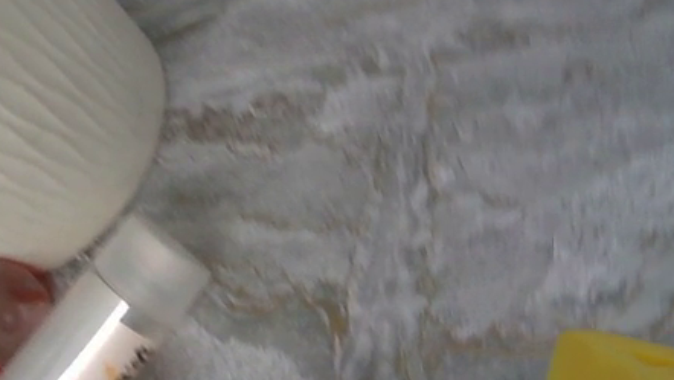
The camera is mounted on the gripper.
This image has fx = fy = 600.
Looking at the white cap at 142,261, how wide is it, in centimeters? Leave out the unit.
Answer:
3.8
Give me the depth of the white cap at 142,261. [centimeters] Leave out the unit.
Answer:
30.7
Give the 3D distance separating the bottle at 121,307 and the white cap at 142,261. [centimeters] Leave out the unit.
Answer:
2.5
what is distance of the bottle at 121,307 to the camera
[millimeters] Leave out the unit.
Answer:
304
